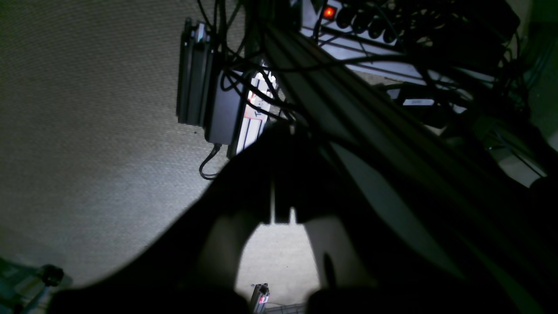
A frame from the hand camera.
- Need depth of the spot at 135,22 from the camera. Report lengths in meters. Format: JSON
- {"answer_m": 0.44}
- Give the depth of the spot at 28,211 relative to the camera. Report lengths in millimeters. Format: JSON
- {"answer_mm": 654}
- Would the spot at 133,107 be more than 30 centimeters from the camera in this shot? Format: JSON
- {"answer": true}
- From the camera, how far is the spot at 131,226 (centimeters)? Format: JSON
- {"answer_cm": 77}
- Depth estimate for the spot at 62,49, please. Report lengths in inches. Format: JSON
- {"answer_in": 17}
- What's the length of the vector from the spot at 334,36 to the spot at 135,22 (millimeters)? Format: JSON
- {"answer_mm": 394}
